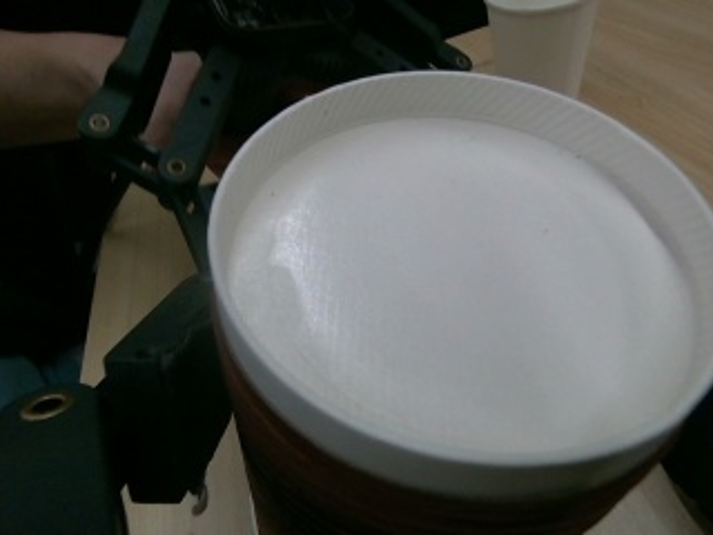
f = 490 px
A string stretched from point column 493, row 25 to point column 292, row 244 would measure 29 cm.
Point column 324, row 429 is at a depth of 5 cm.
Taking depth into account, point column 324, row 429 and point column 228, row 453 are 20 cm apart.
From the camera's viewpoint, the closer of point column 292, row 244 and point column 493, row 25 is point column 292, row 244.
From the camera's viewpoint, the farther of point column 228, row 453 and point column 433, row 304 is point column 228, row 453.
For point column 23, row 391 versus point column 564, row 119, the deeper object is point column 23, row 391.
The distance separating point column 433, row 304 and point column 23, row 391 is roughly 30 cm.
